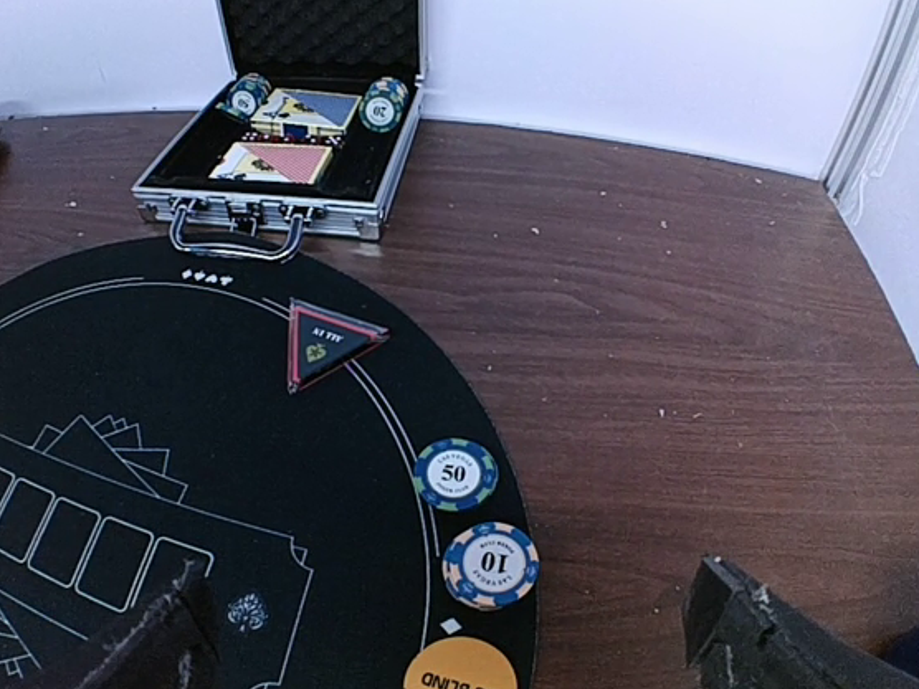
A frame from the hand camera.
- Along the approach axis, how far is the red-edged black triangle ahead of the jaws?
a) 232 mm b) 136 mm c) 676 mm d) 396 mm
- a) 232 mm
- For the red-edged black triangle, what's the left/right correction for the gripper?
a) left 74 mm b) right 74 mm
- a) left 74 mm
